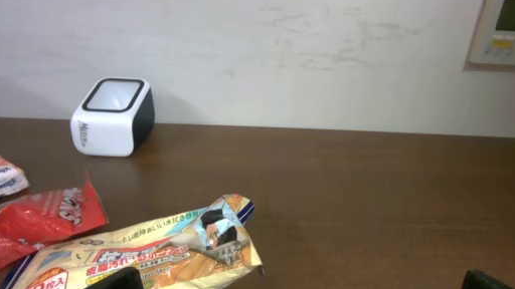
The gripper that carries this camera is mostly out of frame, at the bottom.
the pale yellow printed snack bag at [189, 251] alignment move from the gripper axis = 0.09 m to the left, 0.10 m down
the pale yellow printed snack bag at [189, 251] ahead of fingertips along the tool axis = 0.14 m
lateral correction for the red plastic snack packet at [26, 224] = 0.25 m to the left
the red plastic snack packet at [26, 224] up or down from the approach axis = down
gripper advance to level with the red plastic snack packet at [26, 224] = 0.17 m
